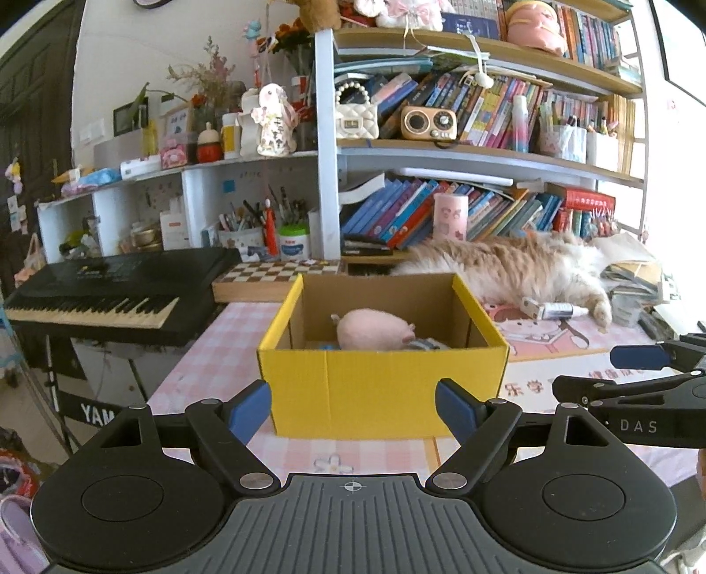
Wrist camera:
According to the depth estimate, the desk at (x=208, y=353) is forty-nine centimetres from the camera.
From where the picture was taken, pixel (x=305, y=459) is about thirty-one centimetres away.
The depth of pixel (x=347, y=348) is forty-four centimetres.
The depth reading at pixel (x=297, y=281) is forty-five centimetres.
